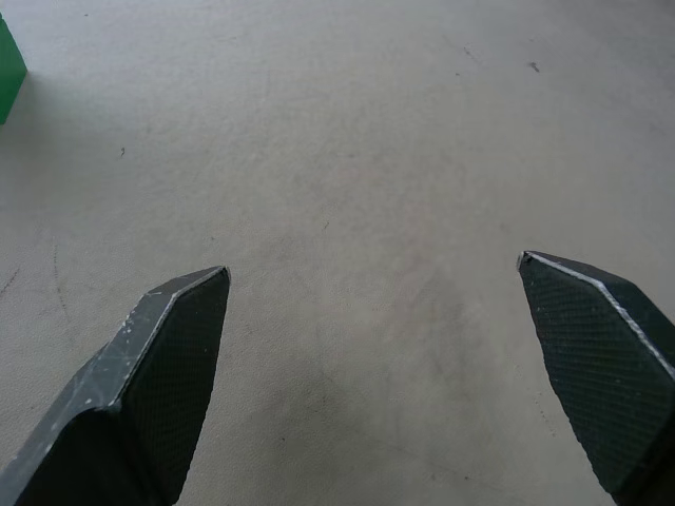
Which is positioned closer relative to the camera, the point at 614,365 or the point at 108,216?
the point at 614,365

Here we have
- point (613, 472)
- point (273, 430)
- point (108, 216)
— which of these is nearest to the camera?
point (613, 472)

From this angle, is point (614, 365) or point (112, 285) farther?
point (112, 285)

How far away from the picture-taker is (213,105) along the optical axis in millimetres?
168

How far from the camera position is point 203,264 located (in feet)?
0.412

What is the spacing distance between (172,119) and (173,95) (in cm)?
1.5

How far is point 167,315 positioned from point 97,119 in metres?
0.120

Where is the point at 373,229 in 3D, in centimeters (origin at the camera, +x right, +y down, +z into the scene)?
(1.3, -0.9, 14.9)

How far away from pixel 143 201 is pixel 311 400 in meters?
0.083

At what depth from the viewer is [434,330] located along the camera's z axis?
0.427 ft

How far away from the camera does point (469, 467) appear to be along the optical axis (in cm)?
11.0

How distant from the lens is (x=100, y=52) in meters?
0.175

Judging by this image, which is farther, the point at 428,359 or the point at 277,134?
the point at 277,134

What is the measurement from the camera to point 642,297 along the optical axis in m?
0.068

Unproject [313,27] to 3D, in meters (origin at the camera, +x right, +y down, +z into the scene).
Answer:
(-0.012, -0.119, 0.217)

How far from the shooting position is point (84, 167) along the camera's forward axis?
0.453ft

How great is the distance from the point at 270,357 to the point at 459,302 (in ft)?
0.212

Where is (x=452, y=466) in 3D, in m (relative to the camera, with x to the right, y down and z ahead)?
(0.031, 0.056, 0.109)

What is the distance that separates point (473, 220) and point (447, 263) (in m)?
0.025

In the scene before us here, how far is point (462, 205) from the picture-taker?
0.540ft

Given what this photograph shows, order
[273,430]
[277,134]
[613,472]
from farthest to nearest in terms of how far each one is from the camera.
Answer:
[277,134], [273,430], [613,472]

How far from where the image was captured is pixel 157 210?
0.133 meters

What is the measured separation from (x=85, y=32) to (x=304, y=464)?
19.8 cm
